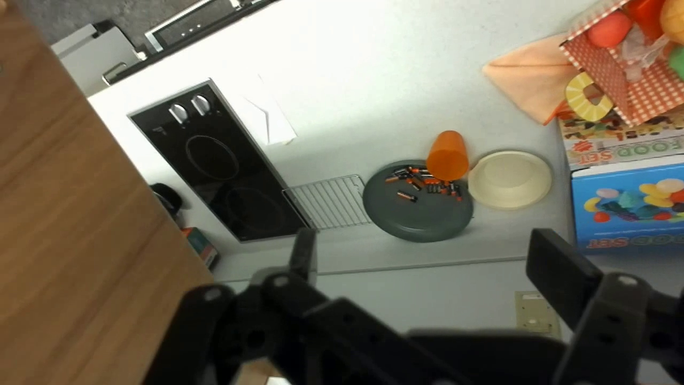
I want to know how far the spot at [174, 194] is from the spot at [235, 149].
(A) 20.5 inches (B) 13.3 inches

B

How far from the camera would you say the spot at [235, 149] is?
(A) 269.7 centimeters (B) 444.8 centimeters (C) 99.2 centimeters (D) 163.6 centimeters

C

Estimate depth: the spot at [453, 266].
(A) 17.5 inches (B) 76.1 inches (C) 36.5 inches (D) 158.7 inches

C

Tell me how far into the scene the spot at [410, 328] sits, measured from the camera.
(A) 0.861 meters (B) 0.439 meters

A

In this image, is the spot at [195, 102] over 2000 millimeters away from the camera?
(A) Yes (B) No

B

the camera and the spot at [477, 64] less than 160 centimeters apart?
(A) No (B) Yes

B

